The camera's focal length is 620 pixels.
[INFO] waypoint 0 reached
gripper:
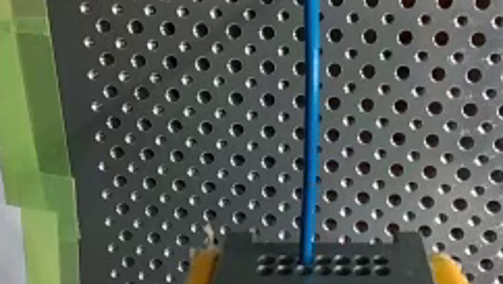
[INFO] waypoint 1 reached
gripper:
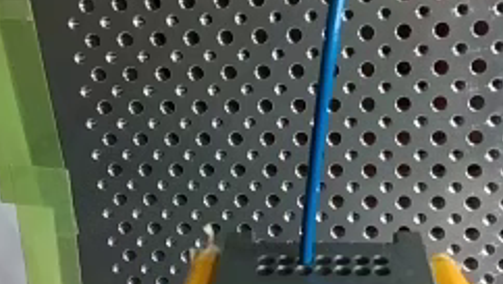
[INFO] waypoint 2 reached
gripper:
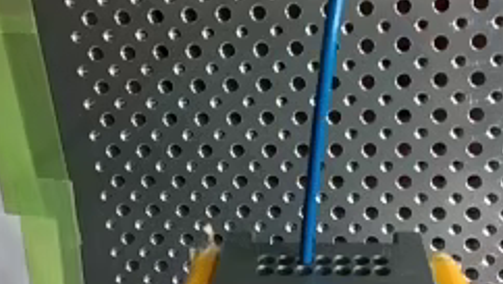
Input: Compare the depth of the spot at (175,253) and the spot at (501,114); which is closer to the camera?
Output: the spot at (501,114)
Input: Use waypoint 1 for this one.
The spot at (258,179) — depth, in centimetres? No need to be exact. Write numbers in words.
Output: thirty-eight centimetres
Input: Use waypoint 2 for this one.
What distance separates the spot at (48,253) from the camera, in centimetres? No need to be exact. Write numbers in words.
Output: forty-four centimetres
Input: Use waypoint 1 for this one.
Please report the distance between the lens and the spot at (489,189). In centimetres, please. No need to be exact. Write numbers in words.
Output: thirty-five centimetres
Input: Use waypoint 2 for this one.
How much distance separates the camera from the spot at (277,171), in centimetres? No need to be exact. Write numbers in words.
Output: thirty-eight centimetres
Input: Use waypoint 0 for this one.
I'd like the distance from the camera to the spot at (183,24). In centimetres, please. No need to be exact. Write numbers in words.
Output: thirty-eight centimetres
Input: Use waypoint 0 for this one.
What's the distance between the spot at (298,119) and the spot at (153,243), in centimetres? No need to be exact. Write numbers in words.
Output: fourteen centimetres
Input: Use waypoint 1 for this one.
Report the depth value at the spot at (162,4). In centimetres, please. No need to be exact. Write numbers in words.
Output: thirty-seven centimetres
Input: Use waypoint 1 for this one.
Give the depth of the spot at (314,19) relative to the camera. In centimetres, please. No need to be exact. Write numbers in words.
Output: thirty-five centimetres
